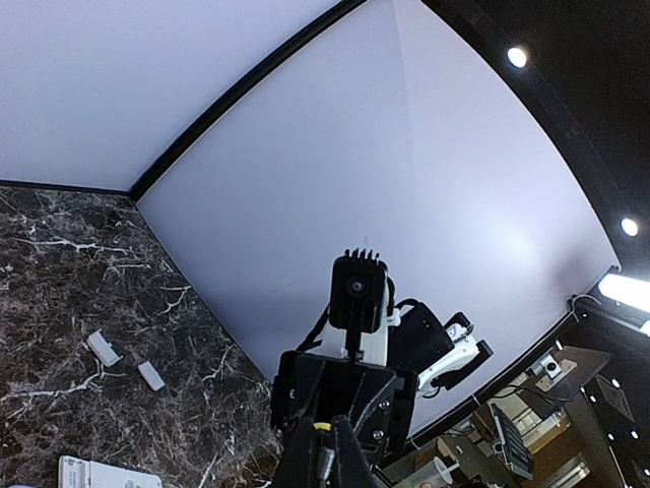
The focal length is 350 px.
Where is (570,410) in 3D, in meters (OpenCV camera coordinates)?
(5.065, 3.285, 5.124)

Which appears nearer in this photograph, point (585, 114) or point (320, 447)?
point (320, 447)

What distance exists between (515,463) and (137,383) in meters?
0.836

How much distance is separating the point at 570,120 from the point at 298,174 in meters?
2.215

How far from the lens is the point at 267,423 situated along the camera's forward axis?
66.3 centimetres

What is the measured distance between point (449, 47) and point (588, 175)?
1940mm

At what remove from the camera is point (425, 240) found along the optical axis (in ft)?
2.612

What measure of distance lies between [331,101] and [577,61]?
90.35 inches

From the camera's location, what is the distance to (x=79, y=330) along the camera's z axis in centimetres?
42.6

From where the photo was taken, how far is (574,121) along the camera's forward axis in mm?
1877

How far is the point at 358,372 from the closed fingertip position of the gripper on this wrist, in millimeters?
129

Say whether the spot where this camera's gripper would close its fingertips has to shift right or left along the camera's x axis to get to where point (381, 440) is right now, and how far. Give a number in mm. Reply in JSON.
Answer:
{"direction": "right", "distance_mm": 40}

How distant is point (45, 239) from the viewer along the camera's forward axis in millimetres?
468

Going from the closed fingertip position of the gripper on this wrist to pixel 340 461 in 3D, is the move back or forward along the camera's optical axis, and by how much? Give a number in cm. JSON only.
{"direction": "back", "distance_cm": 2.5}

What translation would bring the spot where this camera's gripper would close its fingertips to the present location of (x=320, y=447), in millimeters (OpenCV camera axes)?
(-1, -3, -14)

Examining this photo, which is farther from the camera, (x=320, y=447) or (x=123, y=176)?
(x=123, y=176)

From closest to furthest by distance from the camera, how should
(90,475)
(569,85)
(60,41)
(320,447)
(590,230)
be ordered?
(320,447) → (90,475) → (60,41) → (590,230) → (569,85)

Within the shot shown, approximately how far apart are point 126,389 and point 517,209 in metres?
0.889

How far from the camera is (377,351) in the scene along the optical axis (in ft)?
0.805

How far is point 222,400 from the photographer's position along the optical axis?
0.606 meters

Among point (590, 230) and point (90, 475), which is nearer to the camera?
point (90, 475)

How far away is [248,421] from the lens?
620 mm

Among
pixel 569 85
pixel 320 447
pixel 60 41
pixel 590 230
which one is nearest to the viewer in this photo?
pixel 320 447

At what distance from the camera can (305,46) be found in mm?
817

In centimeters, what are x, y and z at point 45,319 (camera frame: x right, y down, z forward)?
(-38.2, 10.5, 38.1)

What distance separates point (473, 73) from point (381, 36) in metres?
0.257

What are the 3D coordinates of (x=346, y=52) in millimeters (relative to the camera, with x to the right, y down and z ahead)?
(79, -495, 802)
